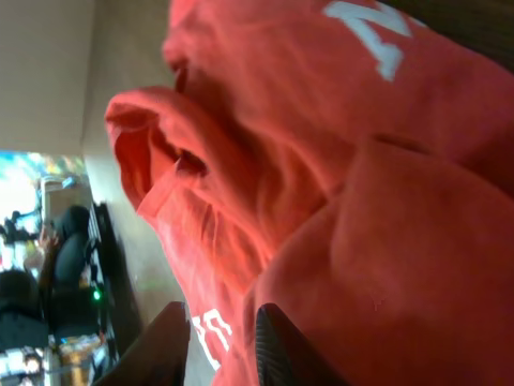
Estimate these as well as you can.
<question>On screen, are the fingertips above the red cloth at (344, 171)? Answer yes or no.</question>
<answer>No.</answer>
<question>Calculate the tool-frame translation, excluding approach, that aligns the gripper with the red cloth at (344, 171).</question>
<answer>4.4cm right, then 2.6cm up.</answer>
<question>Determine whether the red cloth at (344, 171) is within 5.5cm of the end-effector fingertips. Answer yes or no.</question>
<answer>No.</answer>
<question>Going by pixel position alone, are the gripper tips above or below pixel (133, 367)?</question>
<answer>Above.</answer>
